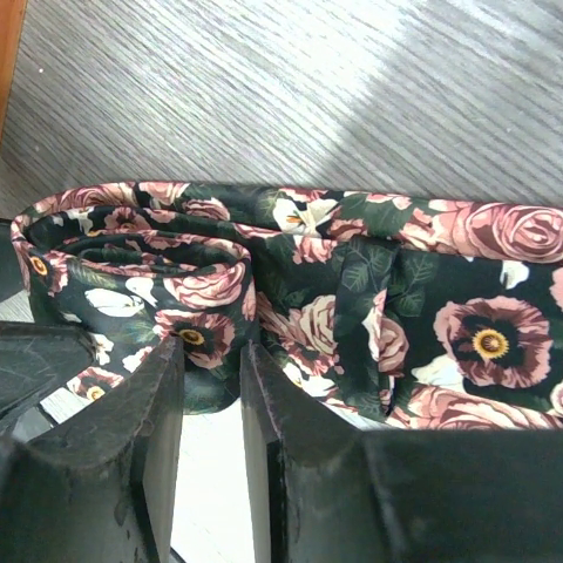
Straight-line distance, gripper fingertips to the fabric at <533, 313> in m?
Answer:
0.082 metres.
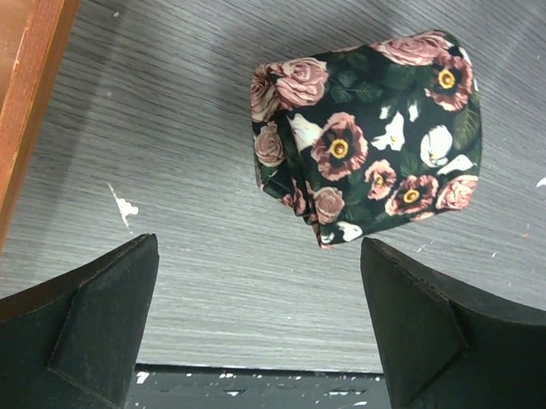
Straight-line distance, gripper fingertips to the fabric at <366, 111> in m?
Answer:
0.065 metres.
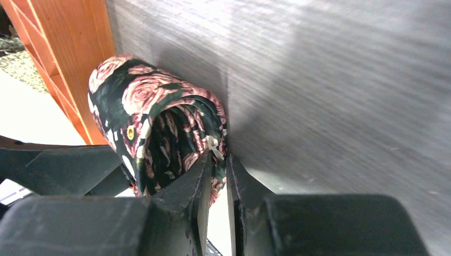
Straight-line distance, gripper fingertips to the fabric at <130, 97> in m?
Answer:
0.066 metres.
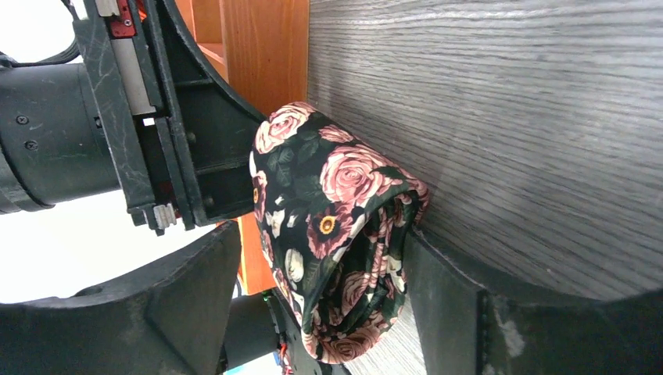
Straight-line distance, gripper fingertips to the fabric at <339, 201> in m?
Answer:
0.040 metres.
